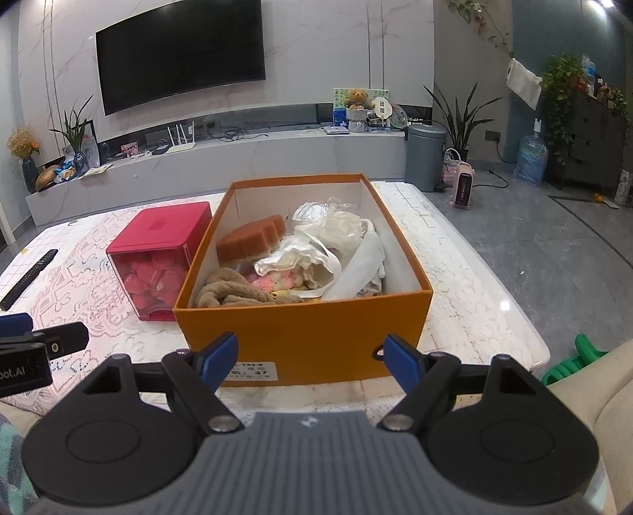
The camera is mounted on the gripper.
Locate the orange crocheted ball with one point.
I don't see any orange crocheted ball in this image.
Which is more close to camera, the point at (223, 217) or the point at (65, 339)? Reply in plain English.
The point at (65, 339) is closer.
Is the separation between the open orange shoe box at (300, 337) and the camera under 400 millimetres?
Yes
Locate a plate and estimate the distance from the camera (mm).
I can't see the plate here.
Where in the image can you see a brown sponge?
(253, 239)
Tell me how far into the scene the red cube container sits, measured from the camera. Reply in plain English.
That's 300 millimetres.
